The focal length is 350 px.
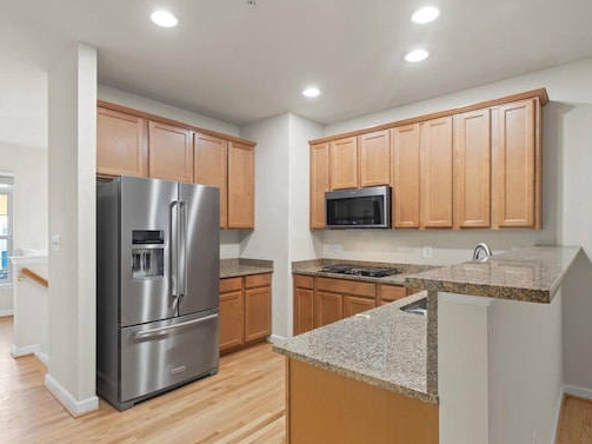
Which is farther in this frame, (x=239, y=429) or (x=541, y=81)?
(x=541, y=81)

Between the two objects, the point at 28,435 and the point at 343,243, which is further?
the point at 343,243

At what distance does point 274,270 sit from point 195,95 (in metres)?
2.12

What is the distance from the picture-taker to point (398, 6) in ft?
7.17

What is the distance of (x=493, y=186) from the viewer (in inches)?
120

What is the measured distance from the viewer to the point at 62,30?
2375 millimetres

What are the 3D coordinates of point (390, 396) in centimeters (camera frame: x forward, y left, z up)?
(106, -29, -53)

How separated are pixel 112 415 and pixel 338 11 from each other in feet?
10.5

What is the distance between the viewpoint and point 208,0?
210 centimetres

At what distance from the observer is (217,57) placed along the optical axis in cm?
278

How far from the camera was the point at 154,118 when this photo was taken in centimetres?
332

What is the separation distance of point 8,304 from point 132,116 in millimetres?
4570

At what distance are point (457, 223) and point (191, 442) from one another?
2.79m

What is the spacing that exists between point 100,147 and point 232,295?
192cm

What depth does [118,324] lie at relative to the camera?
2.60 meters

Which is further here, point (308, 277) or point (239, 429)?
point (308, 277)

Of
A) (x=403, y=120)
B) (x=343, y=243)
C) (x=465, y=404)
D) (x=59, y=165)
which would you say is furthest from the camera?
(x=343, y=243)

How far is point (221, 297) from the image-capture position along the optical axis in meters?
3.64

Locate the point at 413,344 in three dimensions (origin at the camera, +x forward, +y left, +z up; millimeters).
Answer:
(1337, -448, -468)

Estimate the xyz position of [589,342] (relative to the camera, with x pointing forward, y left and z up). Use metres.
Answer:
(2.85, -2.35, -0.97)

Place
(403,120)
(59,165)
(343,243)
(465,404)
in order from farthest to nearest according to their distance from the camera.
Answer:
(343,243)
(403,120)
(59,165)
(465,404)

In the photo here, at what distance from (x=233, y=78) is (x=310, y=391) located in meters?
2.78

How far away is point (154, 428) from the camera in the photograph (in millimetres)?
2344
